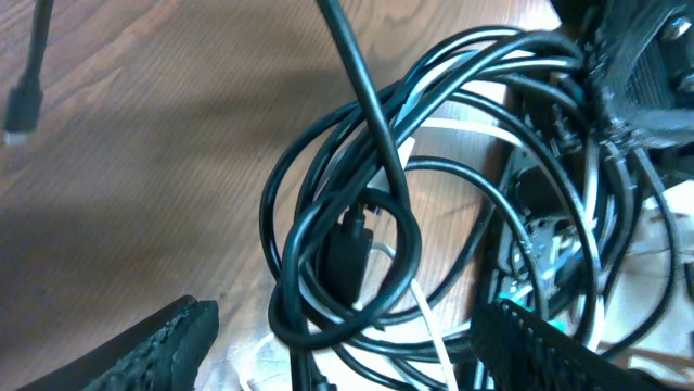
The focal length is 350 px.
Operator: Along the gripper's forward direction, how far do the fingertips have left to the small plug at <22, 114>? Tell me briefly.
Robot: Something like 182 mm.
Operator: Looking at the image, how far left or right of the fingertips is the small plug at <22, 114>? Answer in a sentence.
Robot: My estimate is 238 mm to the left.
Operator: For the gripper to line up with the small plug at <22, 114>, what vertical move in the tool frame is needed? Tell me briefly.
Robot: Estimate: 14 mm up.
